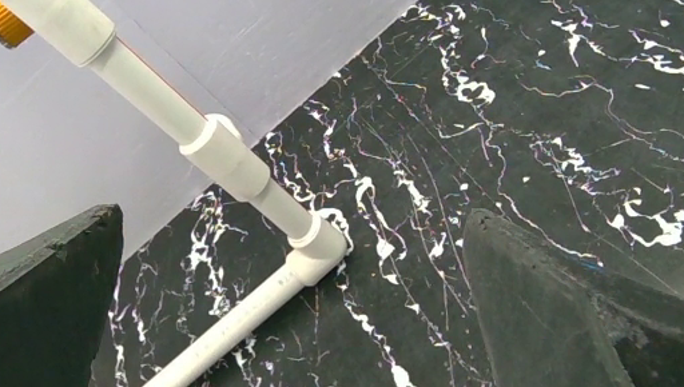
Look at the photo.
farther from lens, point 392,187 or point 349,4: point 349,4
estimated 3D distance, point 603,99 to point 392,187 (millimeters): 178
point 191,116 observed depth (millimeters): 371
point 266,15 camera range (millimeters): 597
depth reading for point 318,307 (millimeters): 483
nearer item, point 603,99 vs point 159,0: point 603,99
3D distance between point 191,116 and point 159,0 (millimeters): 246
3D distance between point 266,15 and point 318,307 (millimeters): 311
